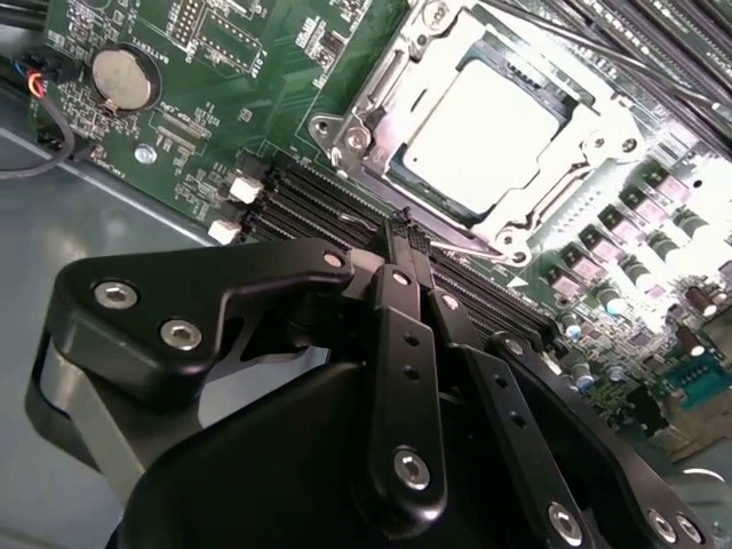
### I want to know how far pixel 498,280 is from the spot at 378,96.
0.092 metres

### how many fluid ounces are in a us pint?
16 us fluid ounces

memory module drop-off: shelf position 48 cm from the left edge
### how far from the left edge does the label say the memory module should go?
the label says it should go 48 cm from the left edge.

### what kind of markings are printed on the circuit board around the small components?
there are small white printed letters, numbers and outlines on the board.

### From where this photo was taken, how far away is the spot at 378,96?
0.151 metres

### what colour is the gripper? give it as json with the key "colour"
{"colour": "black"}

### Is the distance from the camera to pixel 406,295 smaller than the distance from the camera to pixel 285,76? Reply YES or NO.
YES

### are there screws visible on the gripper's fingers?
yes, there are several silver screws on the gripper's fingers.

